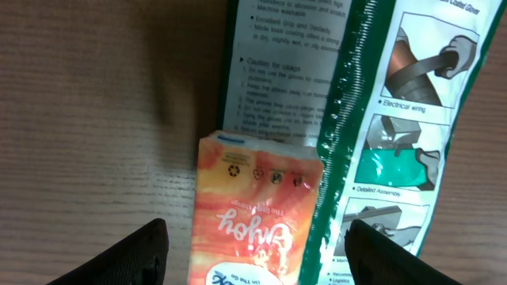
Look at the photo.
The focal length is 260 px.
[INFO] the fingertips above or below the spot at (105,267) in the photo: above
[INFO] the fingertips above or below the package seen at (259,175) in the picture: below
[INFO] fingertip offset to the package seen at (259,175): 0.3 cm to the right; 1.6 cm up; 1.5 cm forward
